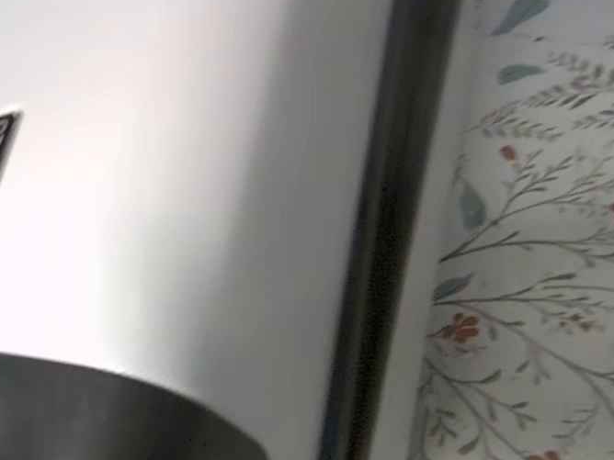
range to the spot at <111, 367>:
144 millimetres
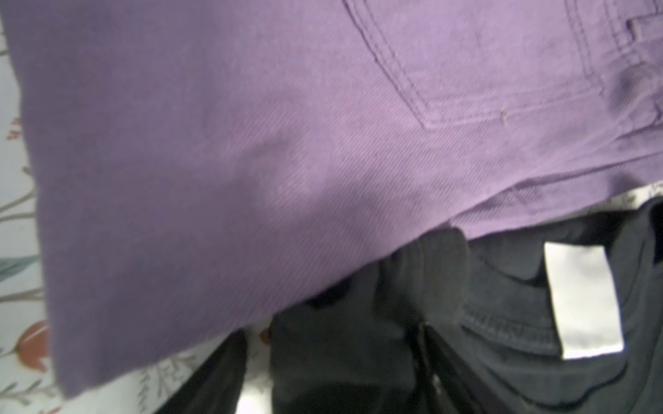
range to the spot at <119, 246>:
66 millimetres
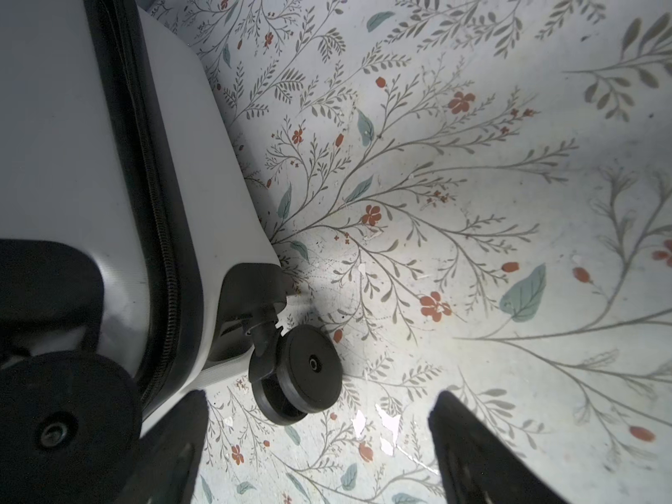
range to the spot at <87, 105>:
151 millimetres
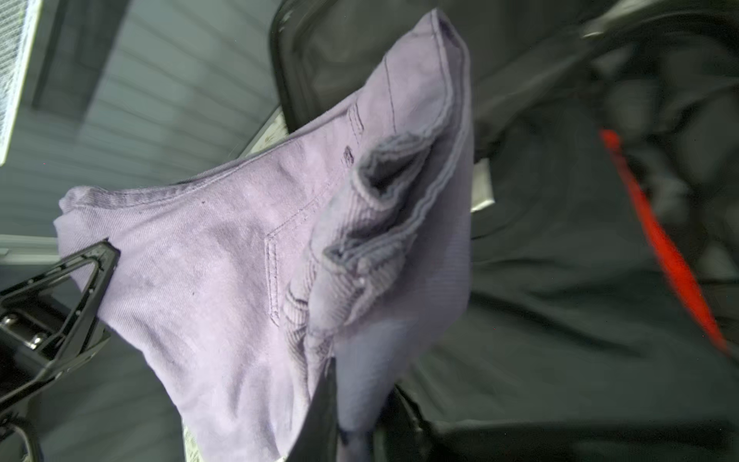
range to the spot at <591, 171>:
215 millimetres
